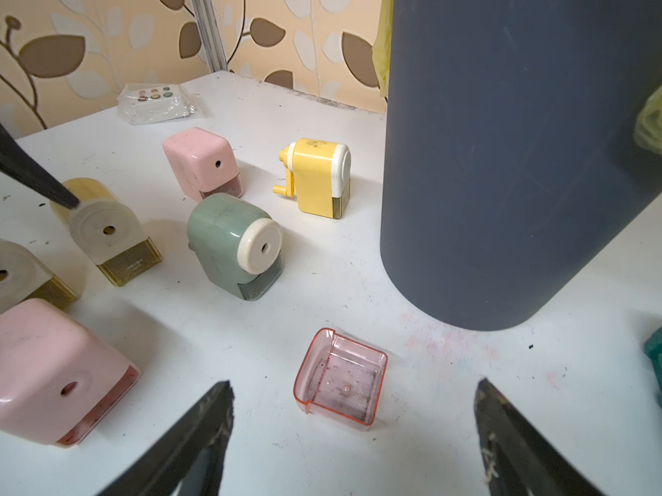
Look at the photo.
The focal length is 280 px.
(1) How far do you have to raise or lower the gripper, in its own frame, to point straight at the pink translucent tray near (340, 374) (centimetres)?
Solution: Down: 11.3 cm
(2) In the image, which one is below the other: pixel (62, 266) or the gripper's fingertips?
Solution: The gripper's fingertips
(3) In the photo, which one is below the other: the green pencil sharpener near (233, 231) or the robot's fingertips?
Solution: The robot's fingertips
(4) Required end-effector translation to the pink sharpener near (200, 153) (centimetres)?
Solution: Left: 18.3 cm, up: 3.1 cm, forward: 26.8 cm
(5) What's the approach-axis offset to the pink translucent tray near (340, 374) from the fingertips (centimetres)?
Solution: 10.5 cm
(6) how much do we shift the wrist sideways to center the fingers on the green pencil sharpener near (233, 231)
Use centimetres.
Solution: Left: 10.3 cm
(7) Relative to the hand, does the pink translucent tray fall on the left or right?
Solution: Left
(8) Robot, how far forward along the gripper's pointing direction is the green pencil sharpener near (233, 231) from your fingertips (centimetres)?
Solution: 14.9 cm
